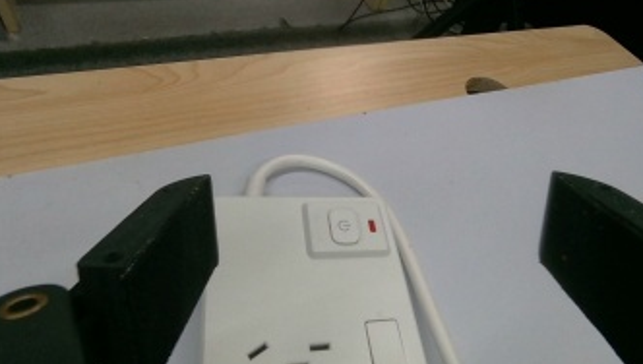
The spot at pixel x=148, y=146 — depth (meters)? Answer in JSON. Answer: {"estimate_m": 0.258}
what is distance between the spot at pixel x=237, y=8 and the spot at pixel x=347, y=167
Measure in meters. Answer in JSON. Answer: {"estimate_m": 1.363}
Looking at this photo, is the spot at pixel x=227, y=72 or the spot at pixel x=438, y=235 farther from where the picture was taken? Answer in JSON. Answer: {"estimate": "spot at pixel x=227, y=72"}
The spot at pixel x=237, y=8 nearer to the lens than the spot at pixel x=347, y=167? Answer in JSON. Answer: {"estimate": false}
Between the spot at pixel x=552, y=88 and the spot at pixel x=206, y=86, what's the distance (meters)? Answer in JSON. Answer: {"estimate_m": 0.284}
